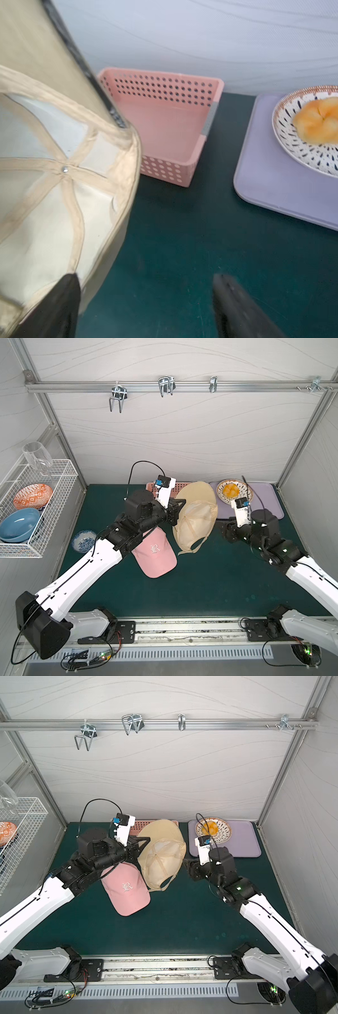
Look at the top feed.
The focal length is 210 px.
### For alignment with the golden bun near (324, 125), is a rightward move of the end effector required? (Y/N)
Y

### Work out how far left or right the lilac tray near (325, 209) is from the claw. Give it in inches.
Something like 11.3 in right.

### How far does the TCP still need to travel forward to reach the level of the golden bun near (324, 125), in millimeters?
Looks like 309 mm.

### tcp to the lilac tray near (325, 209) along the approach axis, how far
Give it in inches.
8.4 in ahead.

